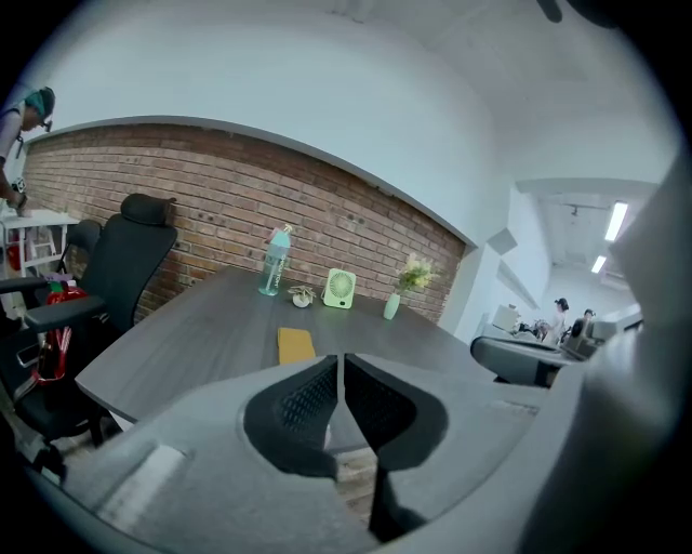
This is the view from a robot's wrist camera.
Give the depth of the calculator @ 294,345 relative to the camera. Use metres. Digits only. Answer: 0.343
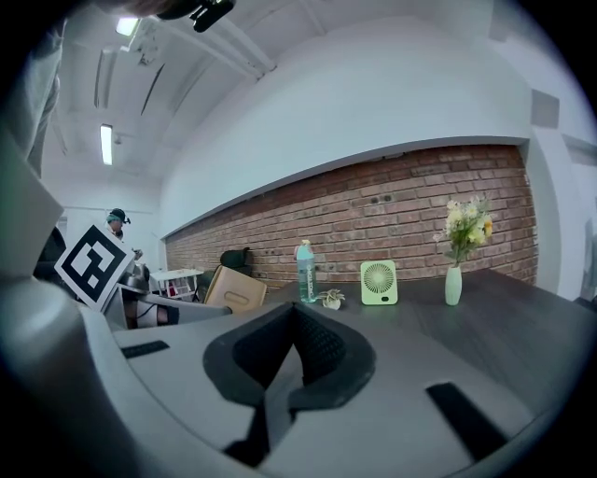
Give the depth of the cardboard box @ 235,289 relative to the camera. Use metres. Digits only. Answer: 0.184
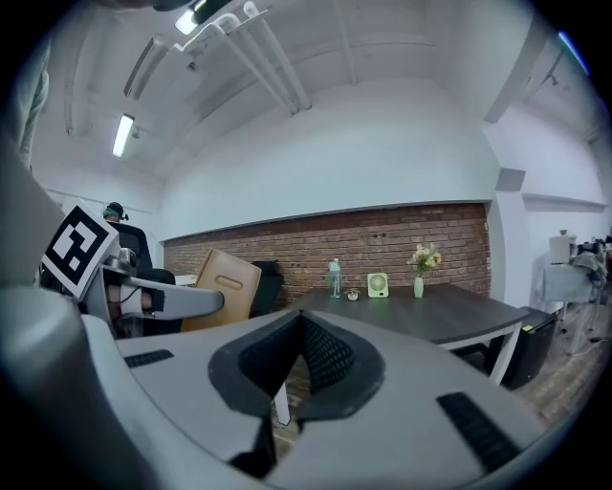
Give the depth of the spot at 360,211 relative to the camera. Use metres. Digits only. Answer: 1.219
